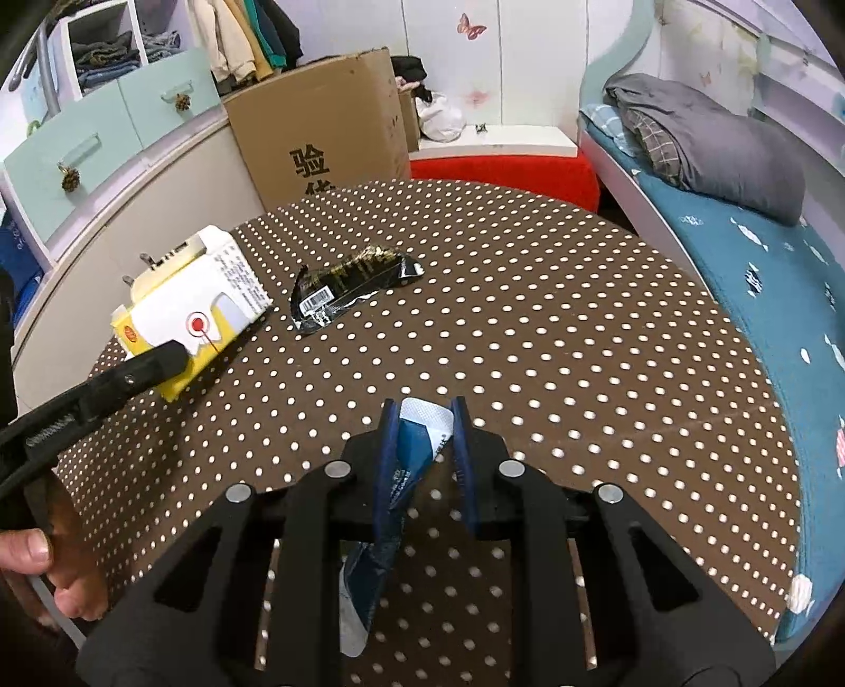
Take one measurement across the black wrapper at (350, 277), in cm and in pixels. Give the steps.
Physical span ≈ 7.6 cm
Opposite edges: (291, 309), (399, 251)
Apparent span = √((399 - 291)² + (309 - 251)²) = 123 px
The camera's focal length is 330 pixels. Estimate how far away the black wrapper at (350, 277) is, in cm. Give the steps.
Depth = focal length · physical span / apparent span = 330 · 7.6 / 123 = 20.4 cm
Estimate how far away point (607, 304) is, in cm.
17.0
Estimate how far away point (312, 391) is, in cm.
16.1
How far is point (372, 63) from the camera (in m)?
0.651
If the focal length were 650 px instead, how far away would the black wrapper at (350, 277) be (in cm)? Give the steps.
Depth = focal length · physical span / apparent span = 650 · 7.6 / 123 = 40.2 cm
